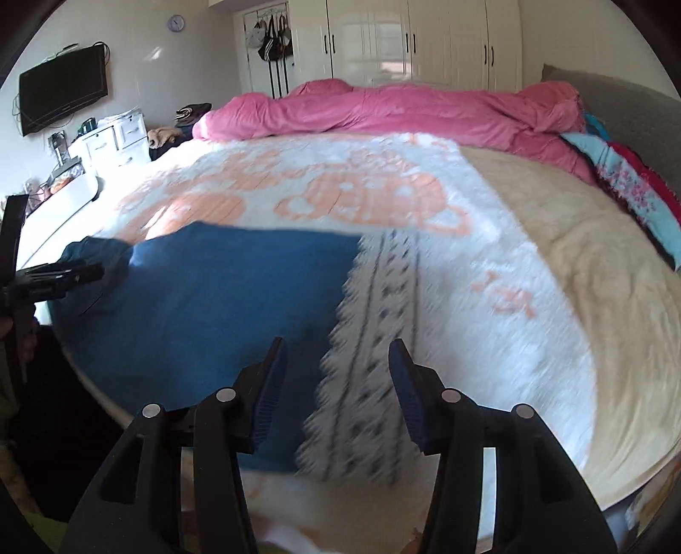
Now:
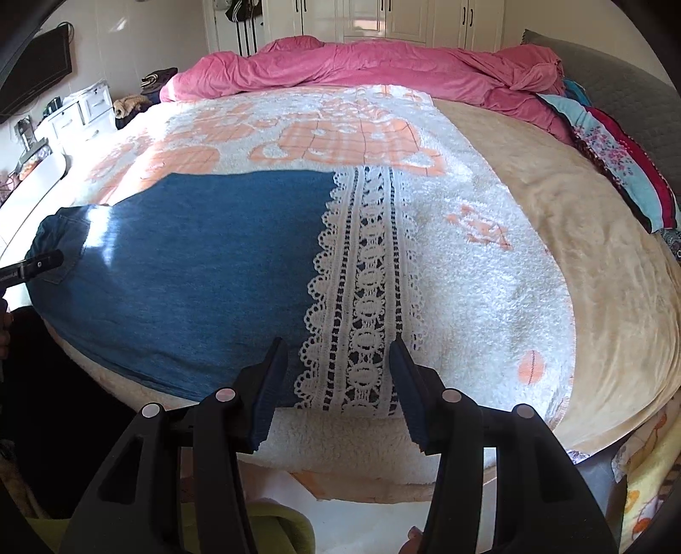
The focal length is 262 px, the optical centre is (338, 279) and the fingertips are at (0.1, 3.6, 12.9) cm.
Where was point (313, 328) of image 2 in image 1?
[321, 402]
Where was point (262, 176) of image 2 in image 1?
[286, 235]
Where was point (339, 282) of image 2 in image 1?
[354, 354]
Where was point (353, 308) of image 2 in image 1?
[366, 384]
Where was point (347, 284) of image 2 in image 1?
[361, 357]
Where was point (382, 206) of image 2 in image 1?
[405, 275]
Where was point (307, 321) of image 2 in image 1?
[316, 395]
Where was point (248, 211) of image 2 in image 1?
[270, 272]
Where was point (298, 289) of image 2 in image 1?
[313, 360]
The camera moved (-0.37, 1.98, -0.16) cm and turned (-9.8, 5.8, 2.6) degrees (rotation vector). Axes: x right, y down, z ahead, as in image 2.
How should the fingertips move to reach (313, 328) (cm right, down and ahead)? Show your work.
In image 1: (321, 402)
Lens distortion: too large to triangulate
Depth ~ 14.2 cm
Right of the camera = (x - centre x) * depth / focal length = (313 - 338) * 14.2 / 262 = -1.4 cm
Down from the camera = (y - centre y) * depth / focal length = (328 - 279) * 14.2 / 262 = 2.7 cm
From the fingertips = (right, down, depth) - fingertips = (-1.4, 2.7, 14.2) - (0.1, 3.6, 12.9) = (-1.5, -0.9, 1.3) cm
Between the fingers? maybe
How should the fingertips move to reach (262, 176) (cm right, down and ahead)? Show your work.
In image 1: (286, 235)
Lens distortion: too large to triangulate
Depth ~ 24.7 cm
Right of the camera ~ -7.8 cm
Down from the camera ~ -10.7 cm
From the fingertips = (right, down, depth) - fingertips = (-7.8, -10.7, 24.7) - (0.1, 3.6, 12.9) = (-7.9, -14.3, 11.8) cm
Between the fingers? no
